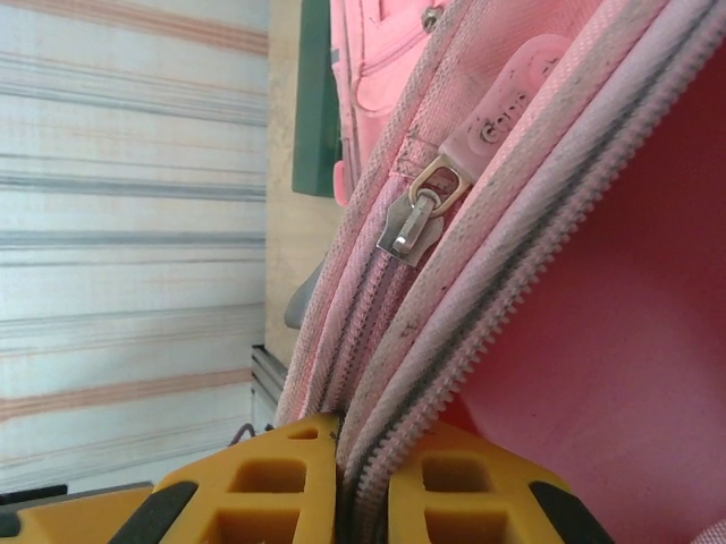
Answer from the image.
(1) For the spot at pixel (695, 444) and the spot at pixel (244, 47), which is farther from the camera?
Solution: the spot at pixel (244, 47)
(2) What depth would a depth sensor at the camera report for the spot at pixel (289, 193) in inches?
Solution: approx. 22.2 in
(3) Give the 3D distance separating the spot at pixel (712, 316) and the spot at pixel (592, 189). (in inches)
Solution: approx. 3.4 in
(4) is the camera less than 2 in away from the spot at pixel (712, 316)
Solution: no
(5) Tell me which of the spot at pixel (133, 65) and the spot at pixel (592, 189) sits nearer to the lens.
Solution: the spot at pixel (592, 189)
